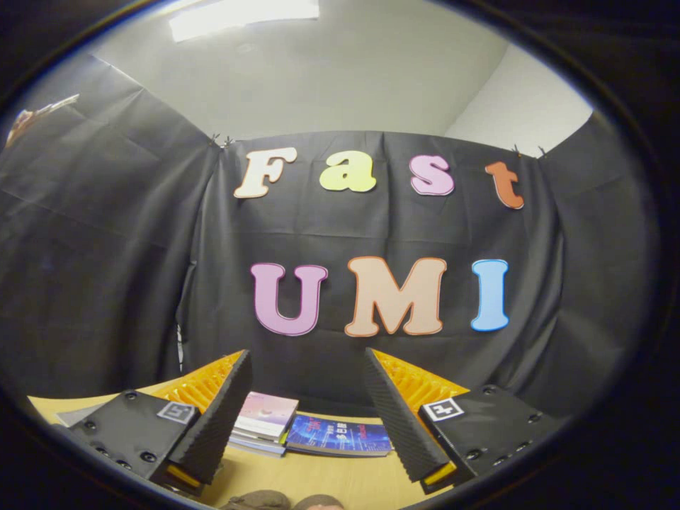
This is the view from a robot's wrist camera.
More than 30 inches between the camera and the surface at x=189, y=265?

yes

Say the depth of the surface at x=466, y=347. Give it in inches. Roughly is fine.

Its depth is about 29 inches.

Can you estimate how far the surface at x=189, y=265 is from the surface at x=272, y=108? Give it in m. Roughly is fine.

Roughly 2.02 meters in a straight line.

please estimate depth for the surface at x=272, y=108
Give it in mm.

Looks like 1863 millimeters.

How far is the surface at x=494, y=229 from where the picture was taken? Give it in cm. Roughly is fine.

The surface at x=494, y=229 sits about 86 centimeters away.

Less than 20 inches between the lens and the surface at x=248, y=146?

no

